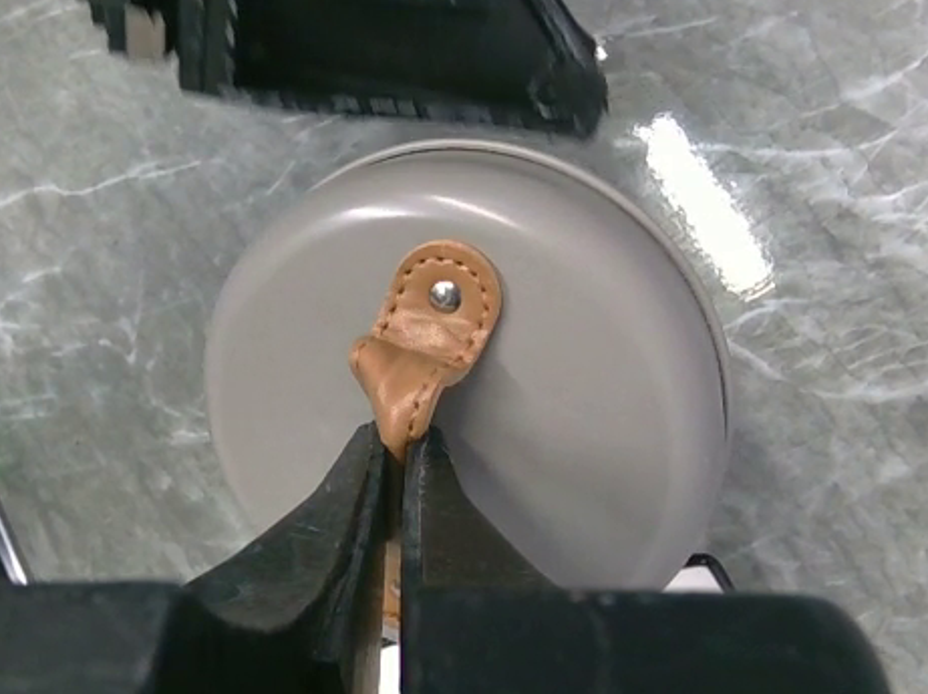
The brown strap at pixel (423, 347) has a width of 1.9 cm.
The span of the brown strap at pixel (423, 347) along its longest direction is 3.3 cm.
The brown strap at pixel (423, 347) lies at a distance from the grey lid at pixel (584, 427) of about 3.2 cm.
